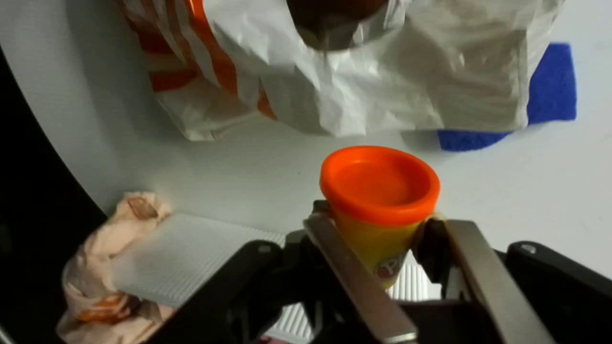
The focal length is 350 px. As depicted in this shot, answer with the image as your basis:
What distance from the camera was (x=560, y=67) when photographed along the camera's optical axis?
29.0cm

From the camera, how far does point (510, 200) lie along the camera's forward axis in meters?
0.367

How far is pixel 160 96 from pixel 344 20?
22.4 centimetres

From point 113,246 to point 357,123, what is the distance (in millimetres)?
387

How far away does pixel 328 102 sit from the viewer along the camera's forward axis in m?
0.259

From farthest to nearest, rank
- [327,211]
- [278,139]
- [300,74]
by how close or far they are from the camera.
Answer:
[278,139], [300,74], [327,211]

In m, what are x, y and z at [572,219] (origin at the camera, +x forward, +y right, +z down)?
(0.356, 0.268, 0.046)

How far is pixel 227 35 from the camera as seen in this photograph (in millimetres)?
241

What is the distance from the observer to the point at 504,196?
1.205 ft

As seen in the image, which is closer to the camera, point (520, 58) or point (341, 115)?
point (520, 58)

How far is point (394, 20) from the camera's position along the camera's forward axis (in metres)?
0.229

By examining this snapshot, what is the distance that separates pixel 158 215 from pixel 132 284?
0.121 m

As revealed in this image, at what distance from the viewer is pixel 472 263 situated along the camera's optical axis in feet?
0.347

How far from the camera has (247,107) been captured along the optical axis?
36.4cm

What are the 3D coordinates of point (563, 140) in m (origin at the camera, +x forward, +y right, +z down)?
(0.329, 0.239, -0.031)

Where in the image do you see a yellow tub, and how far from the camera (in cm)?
[372, 241], 13.9 cm

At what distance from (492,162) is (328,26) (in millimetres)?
225

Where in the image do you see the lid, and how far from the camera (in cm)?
[380,184], 15.1 cm

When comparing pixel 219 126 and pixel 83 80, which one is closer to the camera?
pixel 219 126
